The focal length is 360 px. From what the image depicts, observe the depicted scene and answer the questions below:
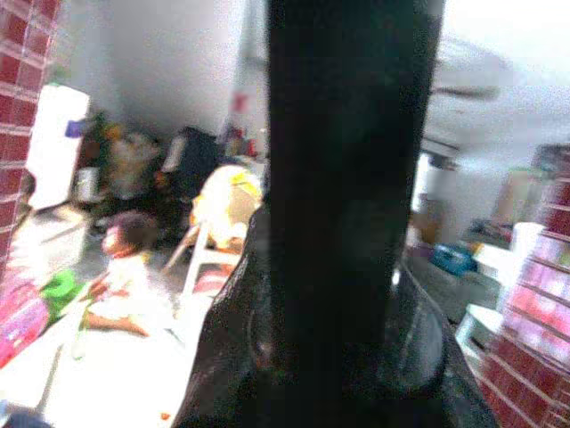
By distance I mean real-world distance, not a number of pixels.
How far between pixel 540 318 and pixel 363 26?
0.710 m

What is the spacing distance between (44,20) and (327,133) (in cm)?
58.2

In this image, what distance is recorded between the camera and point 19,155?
19.60 inches

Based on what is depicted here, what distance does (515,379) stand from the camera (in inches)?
24.05

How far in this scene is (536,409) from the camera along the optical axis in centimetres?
55.7

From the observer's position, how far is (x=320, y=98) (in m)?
0.052

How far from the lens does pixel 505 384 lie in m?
0.626

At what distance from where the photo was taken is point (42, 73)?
498 mm

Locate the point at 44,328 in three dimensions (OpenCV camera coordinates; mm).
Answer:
(-581, 278, 863)

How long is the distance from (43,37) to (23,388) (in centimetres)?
77.1

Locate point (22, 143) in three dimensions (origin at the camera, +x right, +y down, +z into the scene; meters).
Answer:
(-0.364, -0.095, 0.497)

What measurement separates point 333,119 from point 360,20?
0.014 m

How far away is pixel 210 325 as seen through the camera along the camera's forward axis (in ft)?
0.208

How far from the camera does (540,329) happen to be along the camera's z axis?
0.590 m

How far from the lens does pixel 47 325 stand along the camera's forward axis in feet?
2.866

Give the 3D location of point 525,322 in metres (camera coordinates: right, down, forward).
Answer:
(0.411, 0.190, 0.621)
